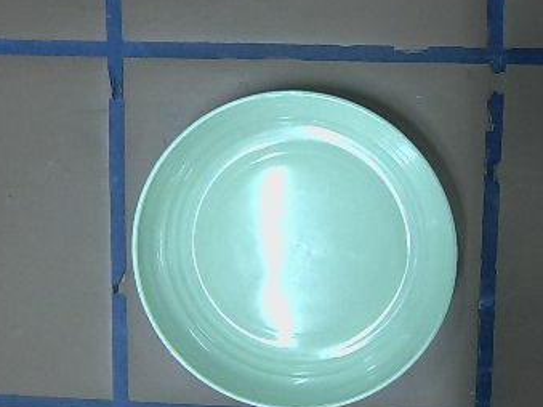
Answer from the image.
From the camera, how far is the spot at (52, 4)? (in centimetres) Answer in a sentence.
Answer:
The camera is separated from the spot at (52, 4) by 48.8 centimetres.
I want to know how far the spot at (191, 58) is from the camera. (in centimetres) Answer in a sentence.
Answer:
In this image, the depth of the spot at (191, 58) is roughly 47.8 centimetres.
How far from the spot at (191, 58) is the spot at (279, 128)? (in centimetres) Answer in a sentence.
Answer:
The estimated distance from the spot at (191, 58) to the spot at (279, 128) is 7.2 centimetres.
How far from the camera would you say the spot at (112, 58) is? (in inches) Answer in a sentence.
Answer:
The spot at (112, 58) appears at a camera distance of 19.2 inches.
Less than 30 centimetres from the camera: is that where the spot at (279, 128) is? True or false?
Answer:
false
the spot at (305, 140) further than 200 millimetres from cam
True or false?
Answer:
true
